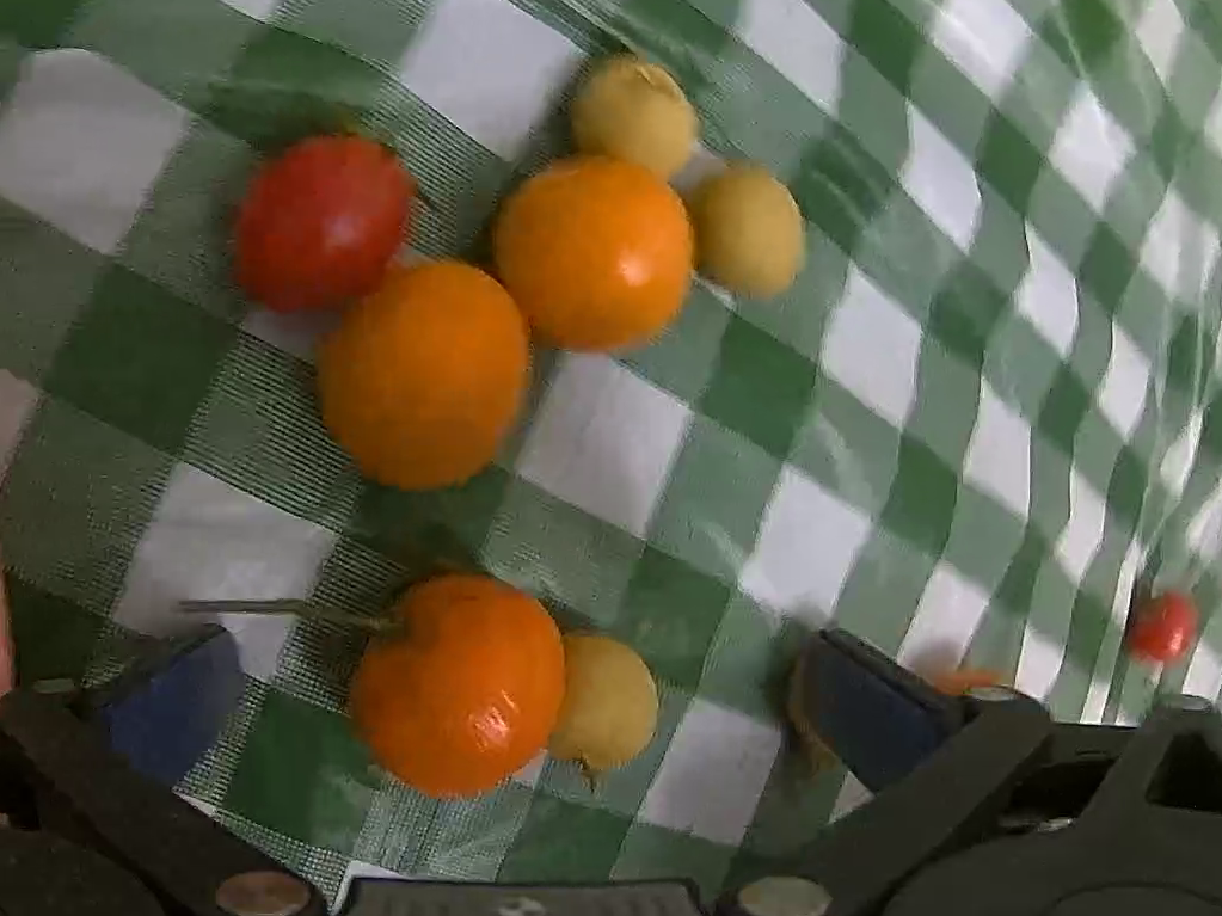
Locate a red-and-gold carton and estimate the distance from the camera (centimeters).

No red-and-gold carton in view, so I can't say.

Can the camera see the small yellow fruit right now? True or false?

true

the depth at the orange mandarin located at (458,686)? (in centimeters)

14.3 cm

